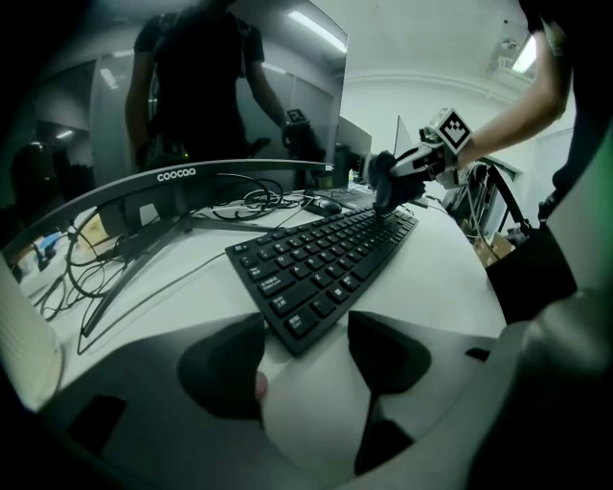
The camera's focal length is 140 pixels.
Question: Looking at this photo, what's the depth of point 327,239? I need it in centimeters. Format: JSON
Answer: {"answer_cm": 18.7}

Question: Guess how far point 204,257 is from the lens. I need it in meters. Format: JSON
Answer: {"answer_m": 0.168}

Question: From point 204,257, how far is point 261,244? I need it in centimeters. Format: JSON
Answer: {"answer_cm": 8.6}

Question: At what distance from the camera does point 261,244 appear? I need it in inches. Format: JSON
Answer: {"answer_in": 6.3}

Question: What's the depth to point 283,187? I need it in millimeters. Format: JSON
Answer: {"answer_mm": 476}

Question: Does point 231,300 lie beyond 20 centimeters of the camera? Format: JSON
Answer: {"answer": false}

